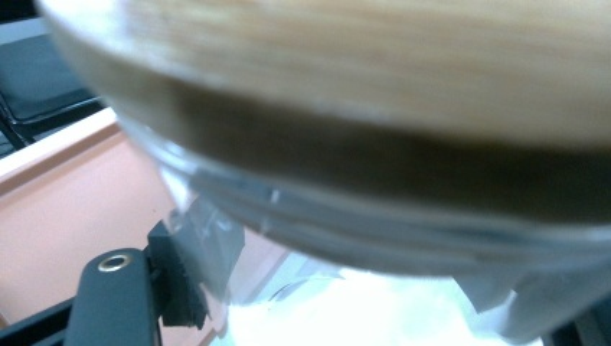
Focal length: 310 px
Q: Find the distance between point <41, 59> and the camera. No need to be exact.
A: 835 mm
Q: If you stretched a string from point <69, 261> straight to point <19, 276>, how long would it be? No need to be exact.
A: 24 mm
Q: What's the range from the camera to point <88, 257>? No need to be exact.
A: 183 mm
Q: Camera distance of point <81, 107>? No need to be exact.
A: 758 mm
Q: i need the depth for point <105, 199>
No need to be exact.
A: 211 mm
